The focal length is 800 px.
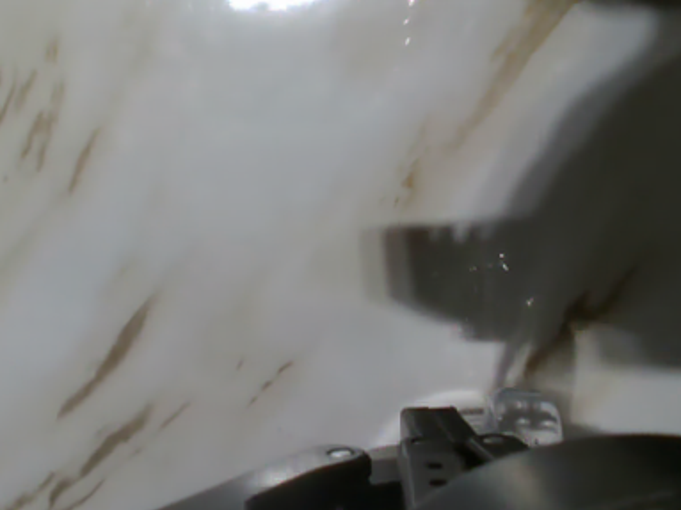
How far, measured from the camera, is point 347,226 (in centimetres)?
30.1

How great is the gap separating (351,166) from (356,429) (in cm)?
11.0

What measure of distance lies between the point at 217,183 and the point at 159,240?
34mm

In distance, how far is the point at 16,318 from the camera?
0.33 m

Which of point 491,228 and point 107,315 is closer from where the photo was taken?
point 491,228

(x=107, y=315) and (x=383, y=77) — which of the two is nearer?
(x=383, y=77)

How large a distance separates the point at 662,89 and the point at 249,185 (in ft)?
0.48

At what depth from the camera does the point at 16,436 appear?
34.8cm

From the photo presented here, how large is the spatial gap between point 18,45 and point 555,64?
0.19 metres

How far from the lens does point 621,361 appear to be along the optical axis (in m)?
0.31

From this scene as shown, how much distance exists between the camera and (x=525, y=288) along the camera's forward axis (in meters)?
0.30

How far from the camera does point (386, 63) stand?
28.0 centimetres

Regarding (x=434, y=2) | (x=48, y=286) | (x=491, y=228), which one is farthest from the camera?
(x=48, y=286)

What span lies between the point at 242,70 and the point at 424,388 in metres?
0.14

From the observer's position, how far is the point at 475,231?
0.975ft

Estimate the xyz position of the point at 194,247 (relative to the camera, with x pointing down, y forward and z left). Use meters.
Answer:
(-0.003, 0.309, 0.057)

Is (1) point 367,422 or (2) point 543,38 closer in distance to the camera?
(2) point 543,38

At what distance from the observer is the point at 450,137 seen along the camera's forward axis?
28.6cm

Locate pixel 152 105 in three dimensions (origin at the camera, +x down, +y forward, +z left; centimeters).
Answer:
(-5.5, 29.2, 6.9)

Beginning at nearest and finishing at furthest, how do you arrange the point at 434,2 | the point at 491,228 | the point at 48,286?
the point at 434,2 → the point at 491,228 → the point at 48,286

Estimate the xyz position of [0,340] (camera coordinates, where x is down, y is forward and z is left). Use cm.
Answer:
(3.6, 33.2, 14.2)

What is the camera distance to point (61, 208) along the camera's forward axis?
1.014 feet

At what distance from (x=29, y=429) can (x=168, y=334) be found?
0.268ft
